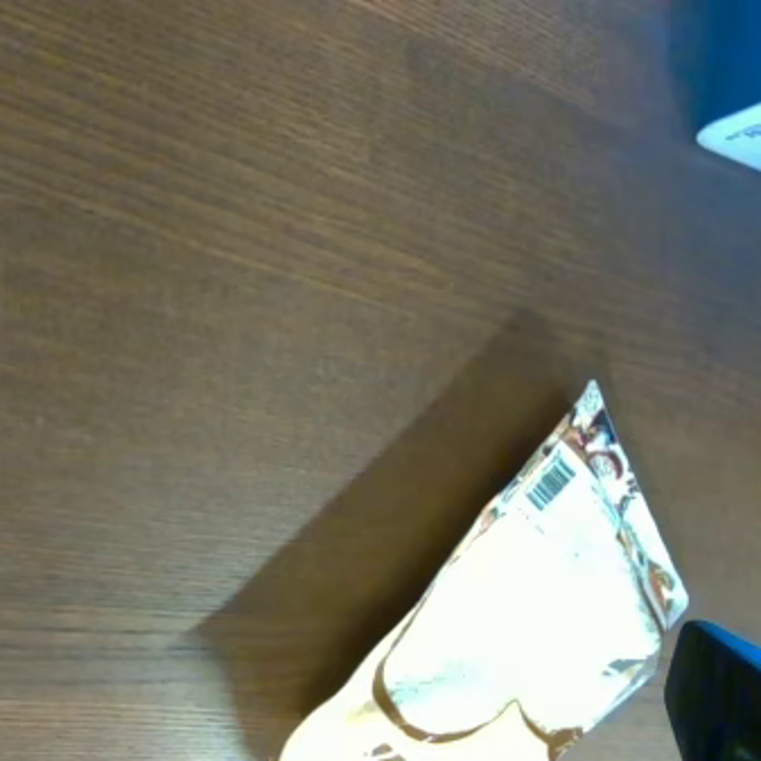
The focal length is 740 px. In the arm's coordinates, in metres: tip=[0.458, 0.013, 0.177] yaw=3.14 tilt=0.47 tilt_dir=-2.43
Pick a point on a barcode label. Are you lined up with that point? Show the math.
Barcode label: at (558, 475)
Spot straight below the gripper: (125, 422)
Offset right in the image ≈ 0.182 m
Offset up in the image ≈ -0.031 m
Image right, in the arm's axes = (cos(yaw), sin(yaw)) = (cos(3.14), sin(3.14)) = (-1.000, 0.002)
Image up, in the arm's axes = (-sin(yaw), cos(yaw)) = (-0.002, -1.000)
Move = offset right × image right + offset up × image up = 0.182 × (-1.000, 0.002) + (-0.031) × (-0.002, -1.000) = (-0.182, 0.031) m
Target = tip + move = (0.458, 0.013) + (-0.182, 0.031) = (0.276, 0.044) m
Distance to move = √((-0.182)² + 0.031²) = 0.185 m
Lined up (within 0.02 m)? 0.185 ≥ 0.02, so no
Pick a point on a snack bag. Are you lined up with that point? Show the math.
Snack bag: at (522, 651)
Spot straight below the gripper: (125, 422)
Offset right in the image ≈ 0.164 m
Offset up in the image ≈ -0.108 m
Image right, in the arm's axes = (cos(yaw), sin(yaw)) = (cos(3.14), sin(3.14)) = (-1.000, 0.002)
Image up, in the arm's axes = (-sin(yaw), cos(yaw)) = (-0.002, -1.000)
Move = offset right × image right + offset up × image up = 0.164 × (-1.000, 0.002) + (-0.108) × (-0.002, -1.000) = (-0.164, 0.108) m
Target = tip + move = (0.458, 0.013) + (-0.164, 0.108) = (0.294, 0.121) m
Distance to move = √((-0.164)² + 0.108²) = 0.196 m
Lined up (within 0.02 m)? 0.196 ≥ 0.02, so no
